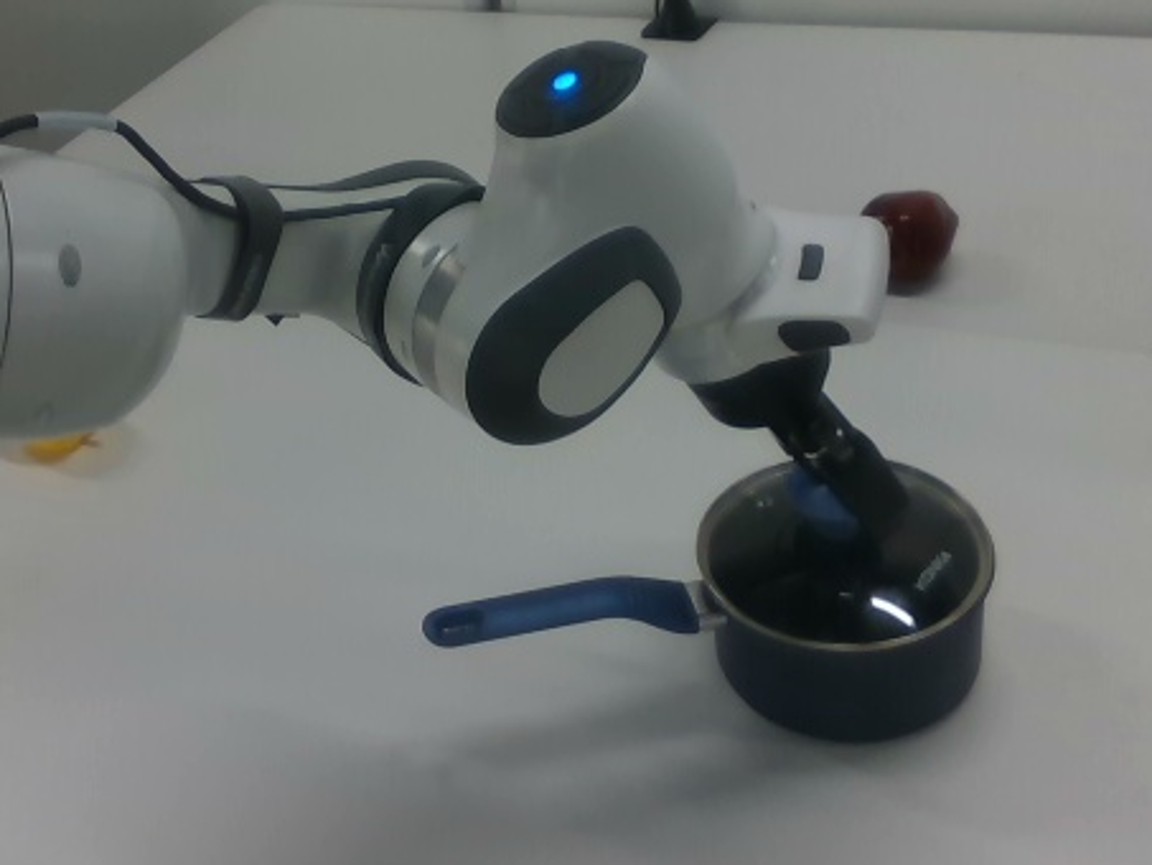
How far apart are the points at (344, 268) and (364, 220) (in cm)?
2.5
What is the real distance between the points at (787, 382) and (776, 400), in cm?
1.2
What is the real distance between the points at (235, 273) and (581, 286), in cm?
15.9
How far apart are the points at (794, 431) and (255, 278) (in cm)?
29.7
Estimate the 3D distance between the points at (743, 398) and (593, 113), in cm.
20.2
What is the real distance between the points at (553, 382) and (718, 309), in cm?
10.5
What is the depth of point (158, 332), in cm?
56.4
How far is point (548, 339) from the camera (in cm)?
66.2
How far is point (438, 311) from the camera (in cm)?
68.7
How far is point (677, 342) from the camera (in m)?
0.75
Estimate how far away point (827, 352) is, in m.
0.80
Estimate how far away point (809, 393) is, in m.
0.79
